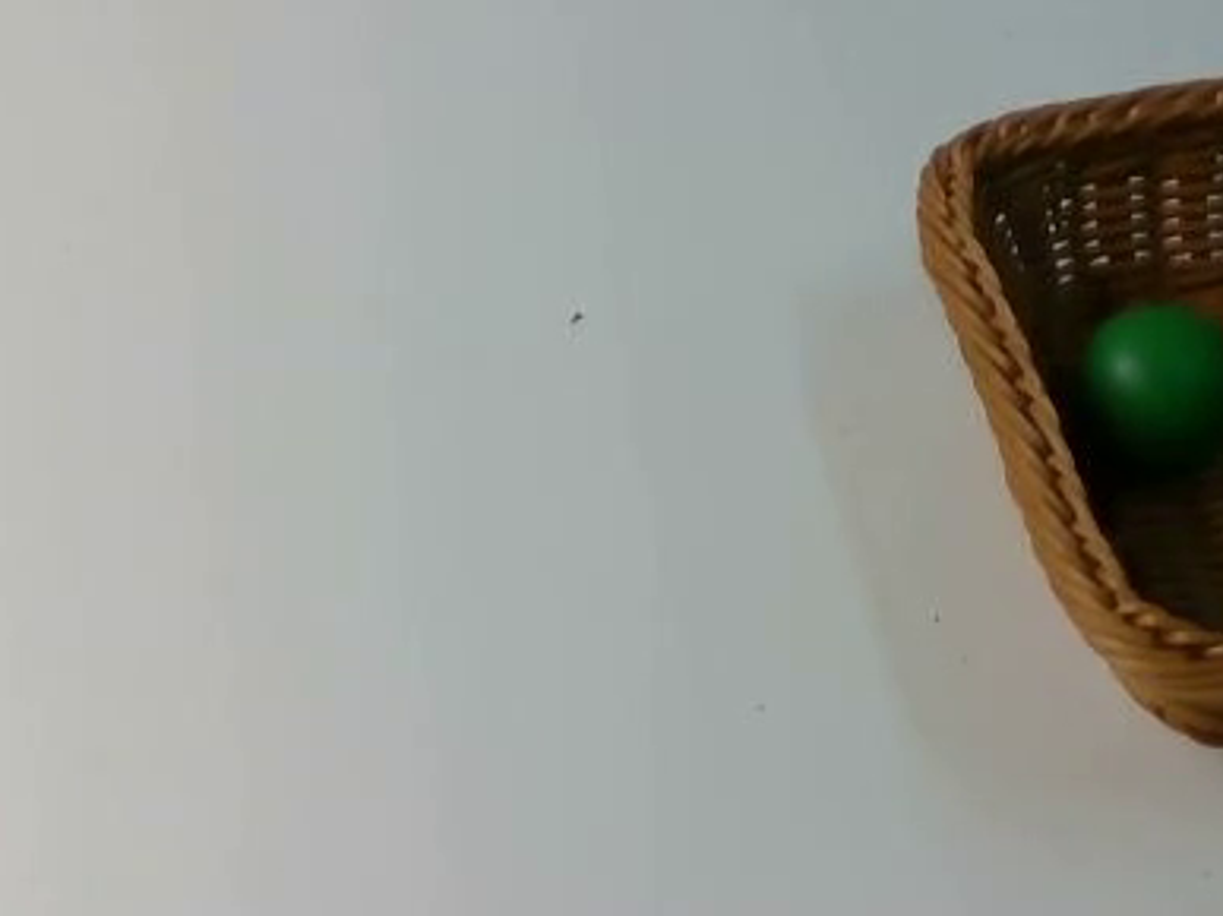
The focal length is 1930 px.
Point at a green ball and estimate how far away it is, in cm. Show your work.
Position in the image: (1167, 371)
Edges: (1166, 304), (1166, 472)
Span in the image = 472 - 304 = 168 px
Physical span ~ 4.3 cm
Distance = focal length * physical span / span in the image = 1930 * 4.3 / 168 = 49.4 cm
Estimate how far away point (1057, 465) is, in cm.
44.9
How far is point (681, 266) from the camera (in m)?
0.597
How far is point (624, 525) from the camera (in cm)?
52.8
